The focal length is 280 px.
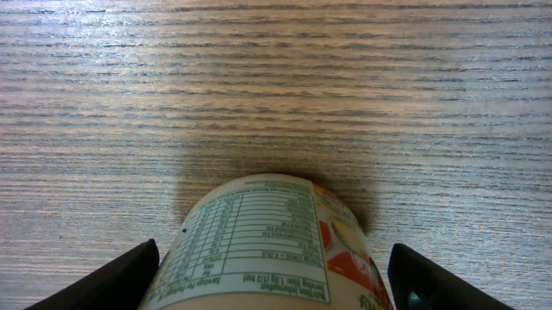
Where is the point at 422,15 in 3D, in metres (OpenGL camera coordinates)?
(0.041, 0.038, -0.076)

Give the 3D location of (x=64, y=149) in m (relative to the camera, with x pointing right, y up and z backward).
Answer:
(-0.073, 0.002, -0.097)

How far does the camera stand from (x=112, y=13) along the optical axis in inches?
3.10

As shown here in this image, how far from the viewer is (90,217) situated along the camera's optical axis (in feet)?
0.36

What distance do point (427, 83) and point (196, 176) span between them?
0.263 feet

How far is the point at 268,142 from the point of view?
0.09 m

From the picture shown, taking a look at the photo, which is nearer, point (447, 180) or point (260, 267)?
point (260, 267)

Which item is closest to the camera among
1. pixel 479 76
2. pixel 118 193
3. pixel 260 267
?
pixel 260 267

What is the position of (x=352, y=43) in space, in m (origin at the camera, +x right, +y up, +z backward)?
(0.022, 0.032, -0.079)

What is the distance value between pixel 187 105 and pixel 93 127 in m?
0.03

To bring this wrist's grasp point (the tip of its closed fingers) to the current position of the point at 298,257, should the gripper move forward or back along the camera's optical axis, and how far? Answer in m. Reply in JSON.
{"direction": "back", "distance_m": 0.032}

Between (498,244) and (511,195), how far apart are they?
0.84 inches

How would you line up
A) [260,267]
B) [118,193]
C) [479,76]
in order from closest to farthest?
1. [260,267]
2. [479,76]
3. [118,193]

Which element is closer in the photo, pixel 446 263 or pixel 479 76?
pixel 479 76

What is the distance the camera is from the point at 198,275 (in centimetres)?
6.1

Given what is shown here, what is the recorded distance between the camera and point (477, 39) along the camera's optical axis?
0.253 feet

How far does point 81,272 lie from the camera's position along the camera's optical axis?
12.1 cm

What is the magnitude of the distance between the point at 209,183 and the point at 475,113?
0.09 metres

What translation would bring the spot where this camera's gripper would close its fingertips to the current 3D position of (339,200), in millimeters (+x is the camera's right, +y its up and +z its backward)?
(23, 19, -1)

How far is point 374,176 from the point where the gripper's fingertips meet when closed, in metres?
0.04

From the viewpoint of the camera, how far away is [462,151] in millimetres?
91

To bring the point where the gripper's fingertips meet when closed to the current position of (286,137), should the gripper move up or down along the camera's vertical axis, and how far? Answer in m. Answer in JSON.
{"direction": "up", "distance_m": 0.040}

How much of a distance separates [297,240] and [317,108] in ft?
0.14

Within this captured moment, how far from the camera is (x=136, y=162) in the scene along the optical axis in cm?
9.8

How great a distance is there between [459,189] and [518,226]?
29mm

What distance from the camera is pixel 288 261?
0.203 ft

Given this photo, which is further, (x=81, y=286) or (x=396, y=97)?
(x=396, y=97)
